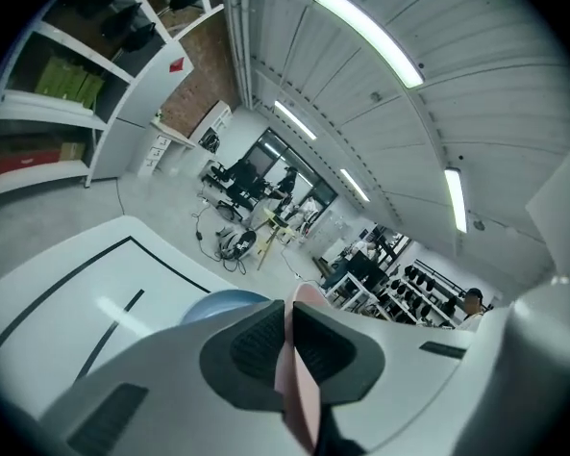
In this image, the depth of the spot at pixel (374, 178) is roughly 3.21 m.
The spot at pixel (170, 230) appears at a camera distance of 1.32 m.
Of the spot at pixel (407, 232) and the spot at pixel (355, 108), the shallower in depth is the spot at pixel (355, 108).
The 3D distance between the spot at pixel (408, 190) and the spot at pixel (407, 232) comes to 1.83 m.
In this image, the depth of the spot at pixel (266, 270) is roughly 2.18 m.
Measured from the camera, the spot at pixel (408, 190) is 2.47 m away.
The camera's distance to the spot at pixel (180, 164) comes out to 2.43 m.
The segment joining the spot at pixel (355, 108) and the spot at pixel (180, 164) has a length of 3.36 m.
